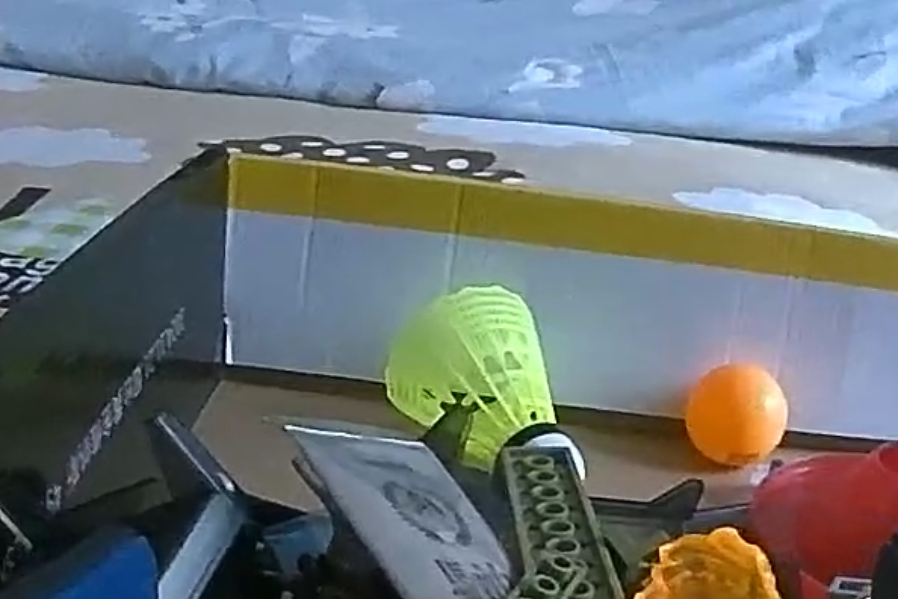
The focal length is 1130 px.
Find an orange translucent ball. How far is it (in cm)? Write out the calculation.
Pixel: (733, 409)
Endpoints: (685, 415), (788, 415)
Size in pixels = 788 − 685 = 103 px
Actual size ≈ 4.0 cm
Distance from the camera = focal length × actual size ÷ size in pixels = 1130 × 4.0 ÷ 103 = 43.9 cm
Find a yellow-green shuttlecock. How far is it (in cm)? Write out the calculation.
Pixel: (472, 354)
Endpoints: (408, 418), (537, 334)
Size in pixels = √((537 − 408)² + (418 − 334)²) = 154 px
Actual size ≈ 5.6 cm
Distance from the camera = focal length × actual size ÷ size in pixels = 1130 × 5.6 ÷ 154 = 41.1 cm
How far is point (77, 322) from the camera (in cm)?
27.0
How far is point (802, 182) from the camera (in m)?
1.024
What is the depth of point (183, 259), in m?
0.371
